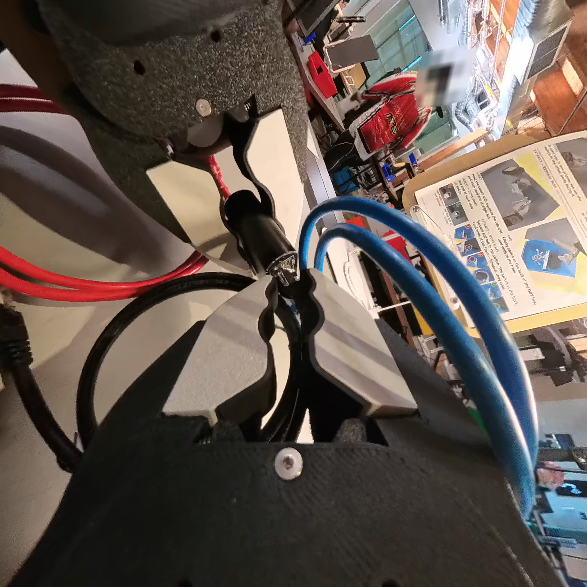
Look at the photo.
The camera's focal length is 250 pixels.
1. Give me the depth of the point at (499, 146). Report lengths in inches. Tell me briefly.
In this image, the depth of the point at (499, 146) is roughly 18.0 in.
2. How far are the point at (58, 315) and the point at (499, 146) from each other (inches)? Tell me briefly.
The Euclidean distance from the point at (58, 315) to the point at (499, 146) measures 26.3 in.
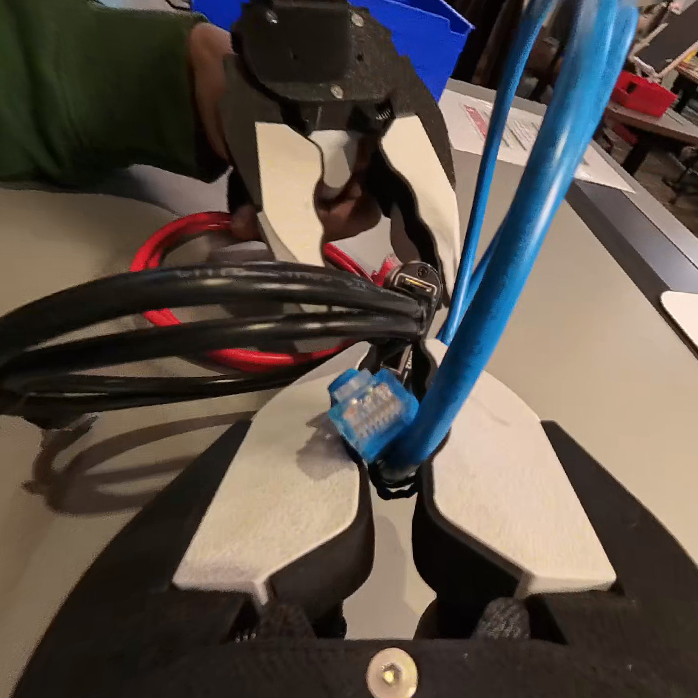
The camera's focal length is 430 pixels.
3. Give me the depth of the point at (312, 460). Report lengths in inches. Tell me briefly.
In this image, the depth of the point at (312, 460) is roughly 3.3 in.
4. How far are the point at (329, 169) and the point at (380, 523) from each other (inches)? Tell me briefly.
The Euclidean distance from the point at (329, 169) to the point at (380, 523) measures 7.1 in.
